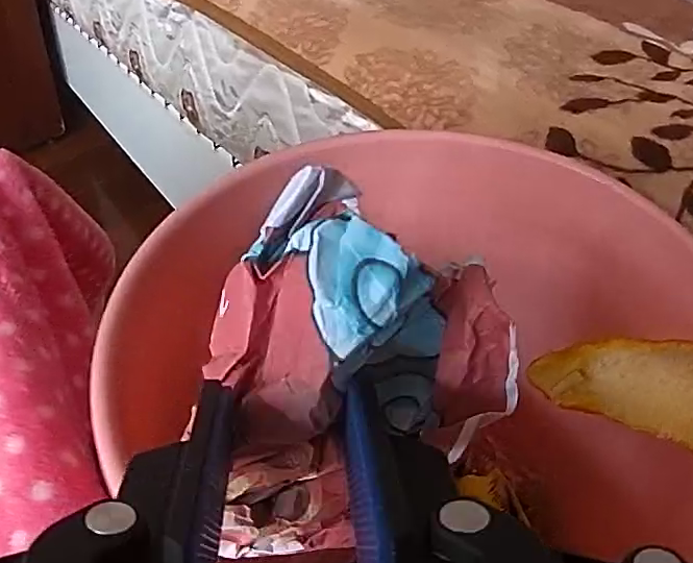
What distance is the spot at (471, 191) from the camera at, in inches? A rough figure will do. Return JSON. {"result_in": 11}
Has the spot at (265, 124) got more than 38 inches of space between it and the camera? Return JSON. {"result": false}
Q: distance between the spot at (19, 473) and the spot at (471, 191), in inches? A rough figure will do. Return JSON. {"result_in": 8}
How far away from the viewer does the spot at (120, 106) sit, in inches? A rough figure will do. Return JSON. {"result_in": 36}
